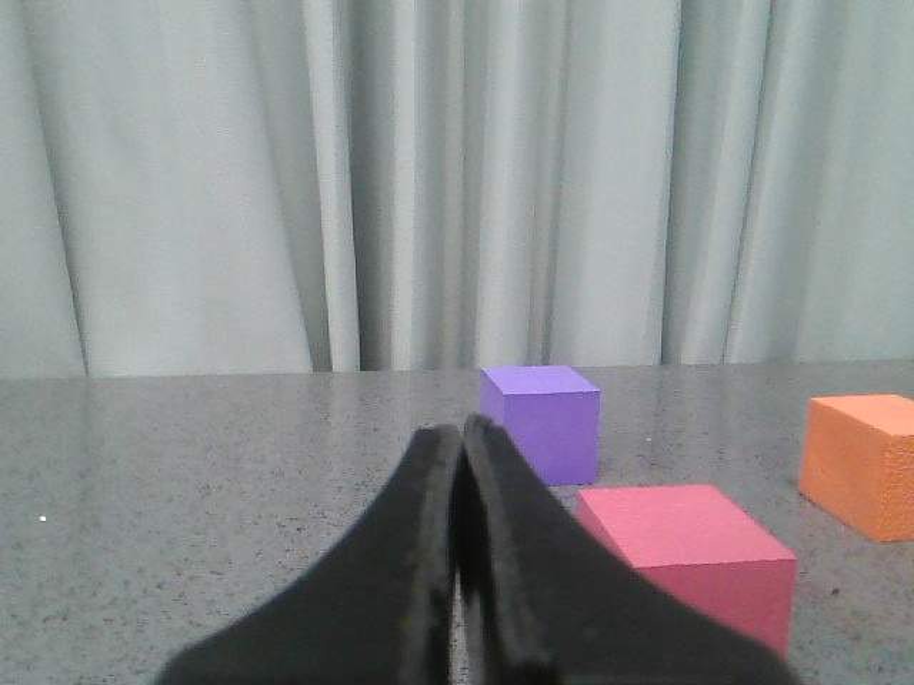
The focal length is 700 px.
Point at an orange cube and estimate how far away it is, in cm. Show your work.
Position in the image: (864, 464)
Opposite edges: (856, 394), (856, 530)
Size in pixels = 530 - 394 = 136 px
Physical size: about 7.9 cm
Depth = focal length * physical size / size in pixels = 700 * 7.9 / 136 = 40.7 cm
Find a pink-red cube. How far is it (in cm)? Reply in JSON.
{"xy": [693, 554], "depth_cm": 24.3}
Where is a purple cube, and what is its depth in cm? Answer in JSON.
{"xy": [543, 421], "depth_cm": 42.0}
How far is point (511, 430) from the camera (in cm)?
41.8
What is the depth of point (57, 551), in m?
0.346
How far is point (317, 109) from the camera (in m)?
0.624
